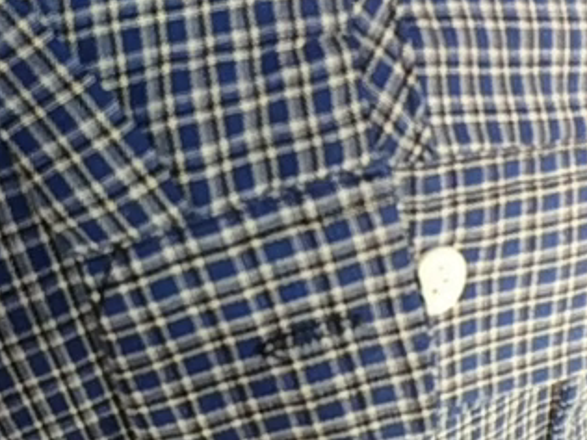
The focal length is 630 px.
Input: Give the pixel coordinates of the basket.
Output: No basket in view.
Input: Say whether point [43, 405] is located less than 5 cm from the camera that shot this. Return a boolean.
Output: False
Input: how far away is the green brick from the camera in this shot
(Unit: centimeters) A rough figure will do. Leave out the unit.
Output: No green brick visible.
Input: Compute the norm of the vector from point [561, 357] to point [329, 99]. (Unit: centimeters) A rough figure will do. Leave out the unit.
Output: 8
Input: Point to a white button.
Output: [443, 277]
